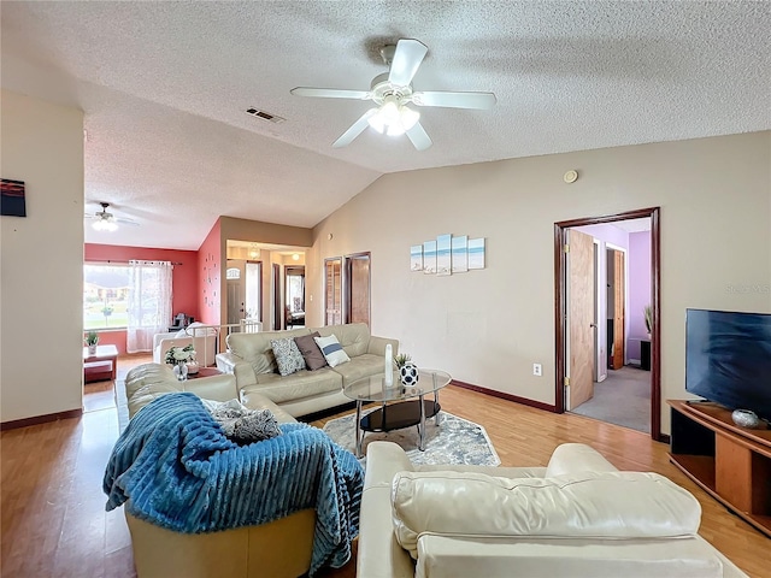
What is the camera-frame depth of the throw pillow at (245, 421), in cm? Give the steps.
Opposite edges: (200, 399), (280, 432)
Physical size across the line of sight: about 37.6 cm
Size in pixels = sqrt((280 - 200)^2 + (432 - 399)^2) = 87 px
Focal length: about 340 px
Distance from the camera = focal length * physical size / size in pixels = 340 * 37.6 / 87 = 146.9 cm
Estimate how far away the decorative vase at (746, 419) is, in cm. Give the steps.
Opposite edges: (731, 416), (761, 421)
Physical size across the line of sight: about 18.3 cm
Size in pixels = sqrt((761 - 731)^2 + (421 - 416)^2) = 30 px
Distance from the camera = focal length * physical size / size in pixels = 340 * 18.3 / 30 = 207.4 cm
